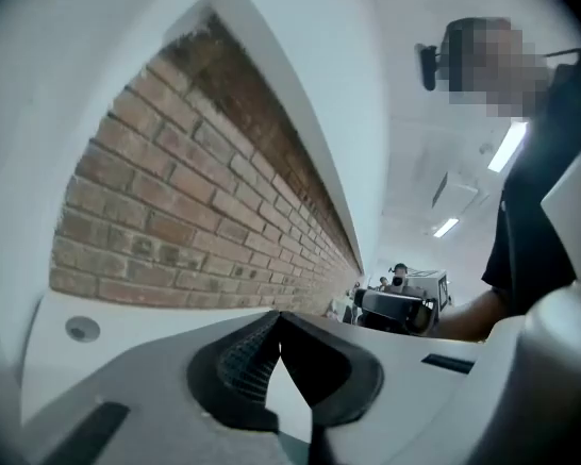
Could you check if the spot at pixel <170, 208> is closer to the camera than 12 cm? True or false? False
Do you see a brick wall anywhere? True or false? True
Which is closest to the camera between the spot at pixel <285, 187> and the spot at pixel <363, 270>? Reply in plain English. Of the spot at pixel <285, 187> and the spot at pixel <363, 270>, the lower depth value goes to the spot at pixel <285, 187>.
